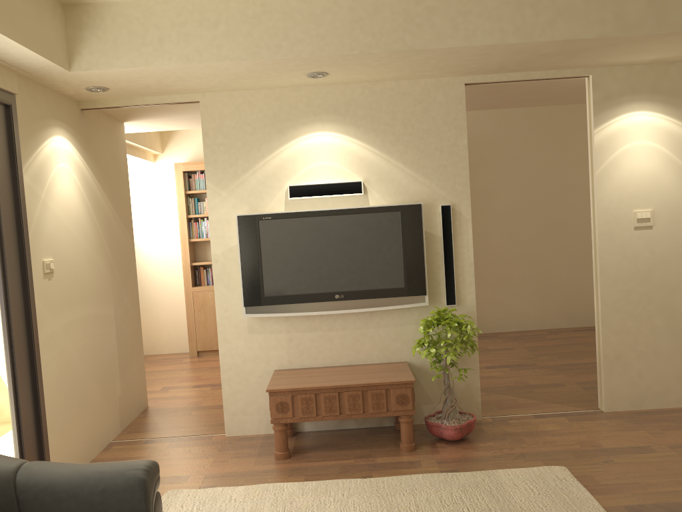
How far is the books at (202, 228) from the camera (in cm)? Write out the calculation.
Endpoints: (202, 218), (202, 238)
Actual span ≈ 25.0 cm
Span in the image = 238 − 218 = 20 px
Focal length ≈ 590 px
Distance from the camera = focal length × actual span ÷ span in the image = 590 × 25.0 ÷ 20 = 737.5 cm
